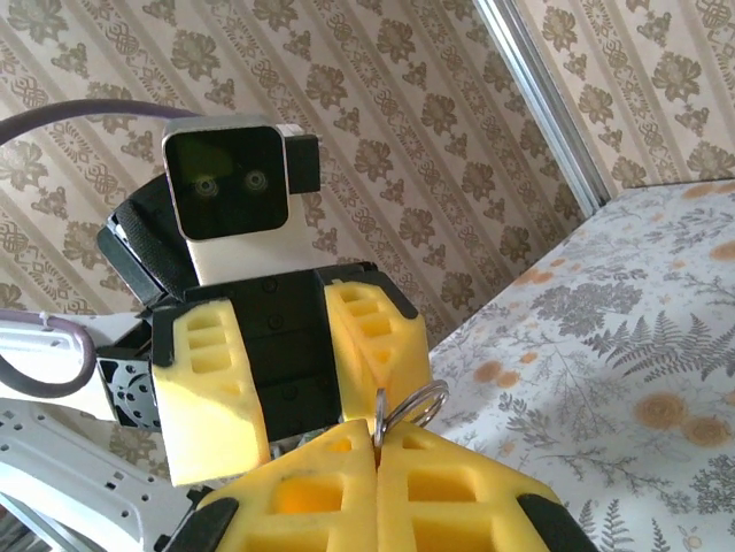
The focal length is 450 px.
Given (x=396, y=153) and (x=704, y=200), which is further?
(x=396, y=153)

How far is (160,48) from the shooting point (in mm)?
635

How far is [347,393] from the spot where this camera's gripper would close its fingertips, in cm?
6.6

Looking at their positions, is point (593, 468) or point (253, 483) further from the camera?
point (593, 468)

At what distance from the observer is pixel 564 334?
548mm

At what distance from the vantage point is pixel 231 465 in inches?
4.34

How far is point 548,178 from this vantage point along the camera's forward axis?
83.7cm

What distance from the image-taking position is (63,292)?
0.635m

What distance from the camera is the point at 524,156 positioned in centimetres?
81.7

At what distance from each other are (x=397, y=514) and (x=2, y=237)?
0.751 m

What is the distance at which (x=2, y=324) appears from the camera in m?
0.314

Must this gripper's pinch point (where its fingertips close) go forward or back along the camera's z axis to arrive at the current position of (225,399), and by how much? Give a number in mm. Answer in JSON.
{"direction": "forward", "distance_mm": 17}

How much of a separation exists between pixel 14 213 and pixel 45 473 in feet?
1.383

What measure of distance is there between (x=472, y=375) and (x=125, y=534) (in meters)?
0.411

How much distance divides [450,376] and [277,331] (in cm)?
47.3

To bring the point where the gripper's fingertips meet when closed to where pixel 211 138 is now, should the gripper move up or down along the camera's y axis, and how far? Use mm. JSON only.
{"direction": "up", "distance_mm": 84}

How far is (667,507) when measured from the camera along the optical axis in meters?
0.314

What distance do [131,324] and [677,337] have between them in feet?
1.601

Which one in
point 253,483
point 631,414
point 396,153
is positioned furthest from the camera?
point 396,153

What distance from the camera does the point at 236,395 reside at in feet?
0.368

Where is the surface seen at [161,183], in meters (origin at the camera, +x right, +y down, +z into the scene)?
(-0.108, -0.047, 0.229)

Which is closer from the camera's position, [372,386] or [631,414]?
[372,386]

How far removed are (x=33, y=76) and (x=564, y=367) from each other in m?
0.770

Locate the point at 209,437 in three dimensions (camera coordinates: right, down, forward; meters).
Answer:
(-0.040, 0.041, 0.112)

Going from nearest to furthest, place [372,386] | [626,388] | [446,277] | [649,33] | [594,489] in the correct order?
[372,386] → [594,489] → [626,388] → [649,33] → [446,277]

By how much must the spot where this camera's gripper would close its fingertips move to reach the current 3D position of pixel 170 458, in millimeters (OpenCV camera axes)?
(-55, 13, 25)

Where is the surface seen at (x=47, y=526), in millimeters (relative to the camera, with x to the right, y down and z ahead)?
(-386, 298, 530)
